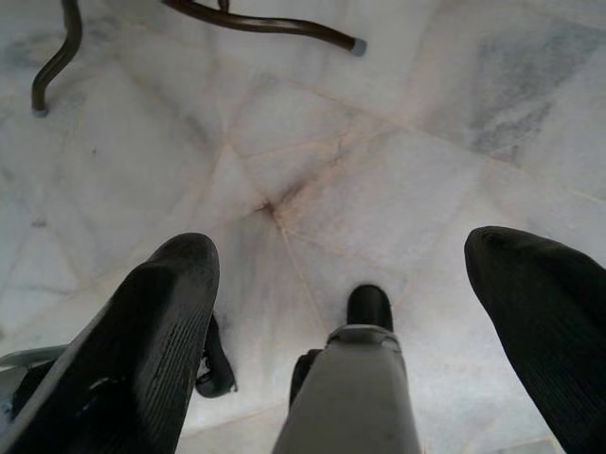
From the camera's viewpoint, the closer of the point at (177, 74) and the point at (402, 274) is the point at (402, 274).
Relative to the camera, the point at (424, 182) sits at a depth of 63cm.
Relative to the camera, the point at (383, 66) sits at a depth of 66cm.
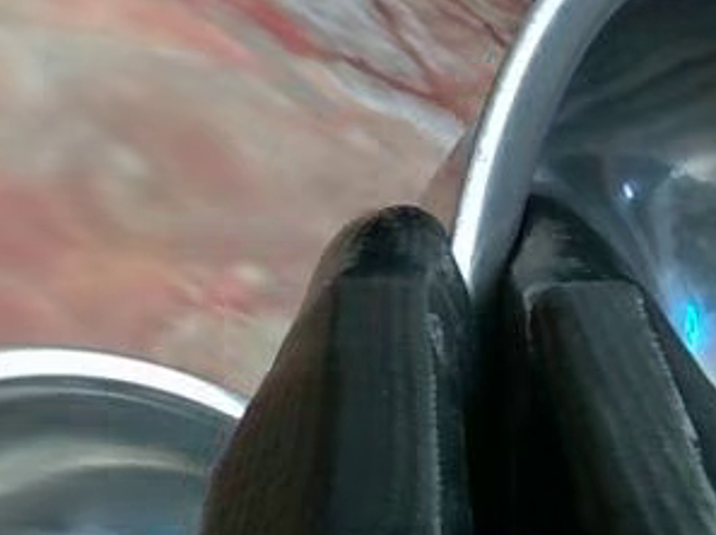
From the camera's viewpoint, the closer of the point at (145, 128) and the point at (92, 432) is the point at (92, 432).
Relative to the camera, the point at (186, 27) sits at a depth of 46cm.
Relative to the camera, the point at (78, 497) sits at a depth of 22cm.
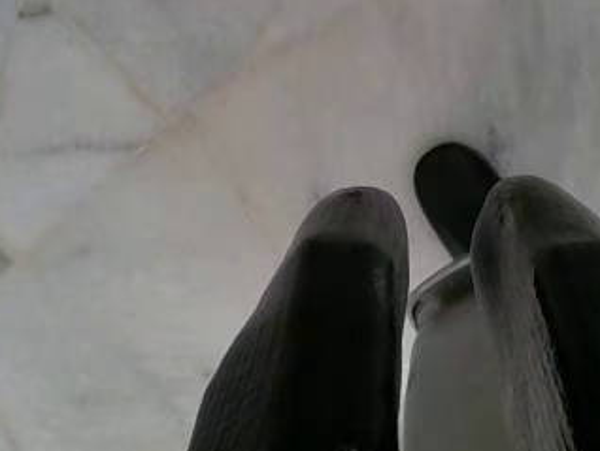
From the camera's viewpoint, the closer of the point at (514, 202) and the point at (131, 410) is the point at (514, 202).
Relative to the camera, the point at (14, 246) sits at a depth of 76cm.
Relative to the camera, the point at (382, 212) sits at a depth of 9cm.
